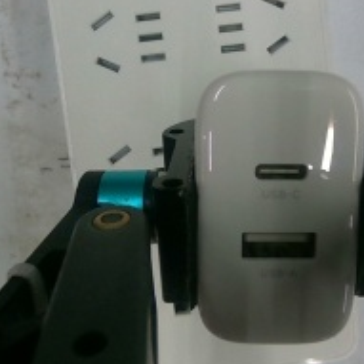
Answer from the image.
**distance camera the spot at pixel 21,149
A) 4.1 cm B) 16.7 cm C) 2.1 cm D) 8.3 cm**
B

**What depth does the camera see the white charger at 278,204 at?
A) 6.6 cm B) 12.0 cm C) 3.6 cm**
A

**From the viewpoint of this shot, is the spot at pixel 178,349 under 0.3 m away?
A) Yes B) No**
A

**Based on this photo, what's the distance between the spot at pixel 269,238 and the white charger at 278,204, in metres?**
0.006 m

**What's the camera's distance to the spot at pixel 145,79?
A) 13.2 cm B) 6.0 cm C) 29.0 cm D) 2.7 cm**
A

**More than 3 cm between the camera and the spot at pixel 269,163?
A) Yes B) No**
A

